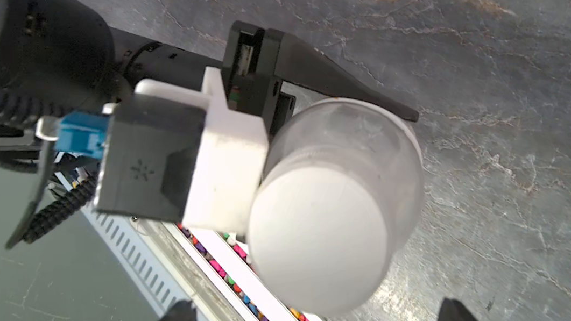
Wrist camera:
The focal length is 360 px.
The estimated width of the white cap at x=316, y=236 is 3.7cm.
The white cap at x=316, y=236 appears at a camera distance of 9.3cm.
